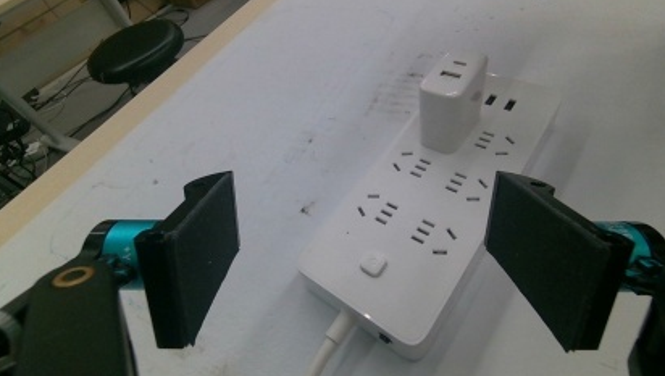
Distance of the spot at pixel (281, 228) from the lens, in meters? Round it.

About 0.26 meters

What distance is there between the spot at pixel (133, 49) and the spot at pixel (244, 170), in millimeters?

About 1044 millimeters

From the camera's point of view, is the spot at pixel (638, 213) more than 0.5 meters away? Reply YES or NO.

NO

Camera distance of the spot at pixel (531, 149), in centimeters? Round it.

About 23 centimeters

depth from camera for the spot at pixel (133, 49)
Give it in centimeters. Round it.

About 109 centimeters

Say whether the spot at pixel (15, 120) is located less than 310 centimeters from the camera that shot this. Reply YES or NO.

YES

